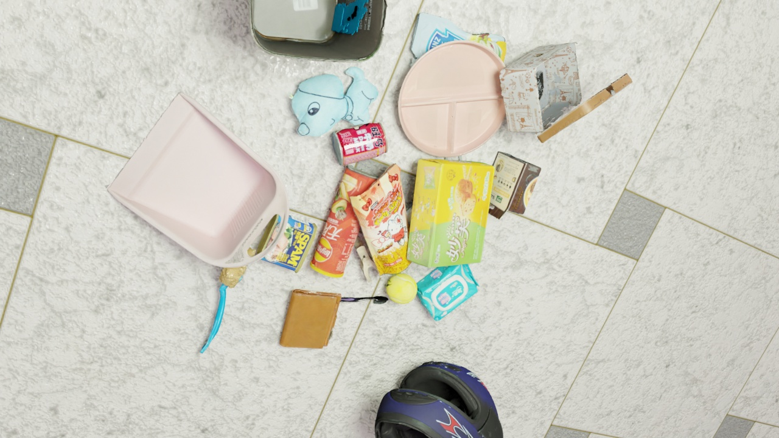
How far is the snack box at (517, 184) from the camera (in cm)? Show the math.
Edge pixels: (520, 159), (497, 218)
Physical size: about 13.2 cm
Size in the image = sqrt((520 - 497)^2 + (218 - 159)^2) = 63 px
Focal length: about 560 px
Depth = focal length * physical size / size in the image = 560 * 13.2 / 63 = 117.3 cm
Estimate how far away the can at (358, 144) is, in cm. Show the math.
Edge pixels: (334, 151), (385, 136)
Physical size: about 10.1 cm
Size in the image = sqrt((385 - 334)^2 + (151 - 136)^2) = 53 px
Depth = focal length * physical size / size in the image = 560 * 10.1 / 53 = 106.7 cm
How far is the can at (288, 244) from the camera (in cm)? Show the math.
Edge pixels: (305, 218), (281, 266)
Physical size: about 10.3 cm
Size in the image = sqrt((305 - 281)^2 + (266 - 218)^2) = 54 px
Depth = focal length * physical size / size in the image = 560 * 10.3 / 54 = 106.8 cm
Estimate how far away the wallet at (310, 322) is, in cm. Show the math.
Edge pixels: (317, 291), (303, 348)
Physical size: about 12.0 cm
Size in the image = sqrt((317 - 303)^2 + (348 - 291)^2) = 59 px
Depth = focal length * physical size / size in the image = 560 * 12.0 / 59 = 113.9 cm
